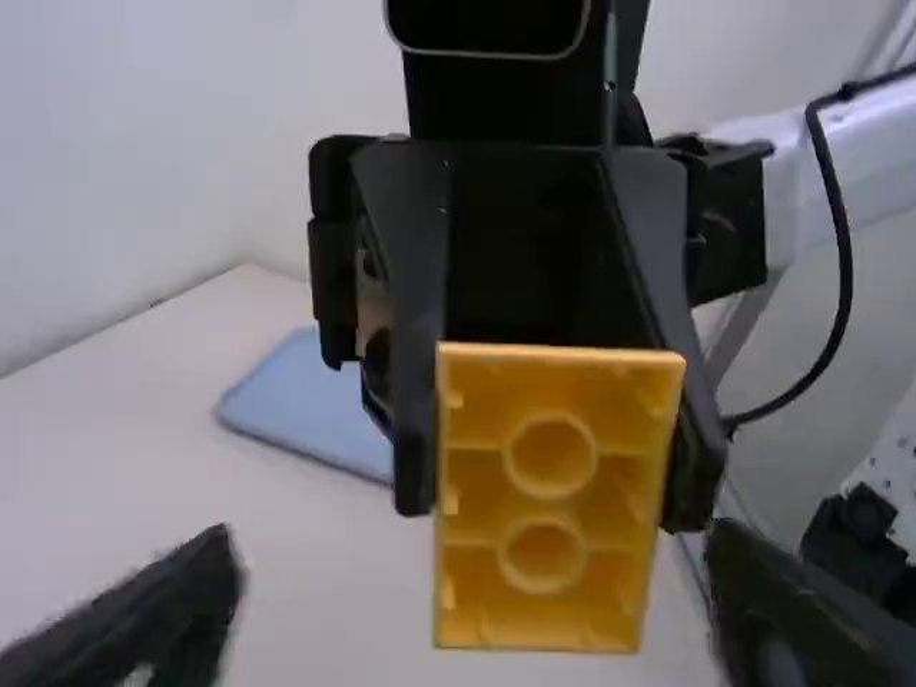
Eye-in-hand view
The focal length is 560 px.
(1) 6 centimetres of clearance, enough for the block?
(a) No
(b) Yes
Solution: b
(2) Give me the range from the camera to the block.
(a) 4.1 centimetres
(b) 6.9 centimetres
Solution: b
